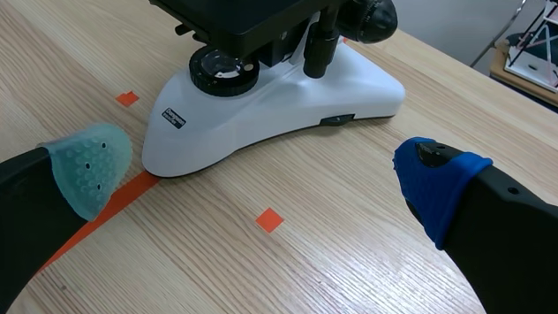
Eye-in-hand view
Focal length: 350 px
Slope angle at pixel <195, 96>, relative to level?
Approx. 29 deg
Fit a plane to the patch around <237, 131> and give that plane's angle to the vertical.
Approx. 5 deg
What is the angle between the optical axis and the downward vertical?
Approx. 35 deg
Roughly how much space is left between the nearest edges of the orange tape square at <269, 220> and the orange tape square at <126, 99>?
Approx. 0.197 m
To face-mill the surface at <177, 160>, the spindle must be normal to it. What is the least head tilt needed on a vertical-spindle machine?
Approx. 68 deg
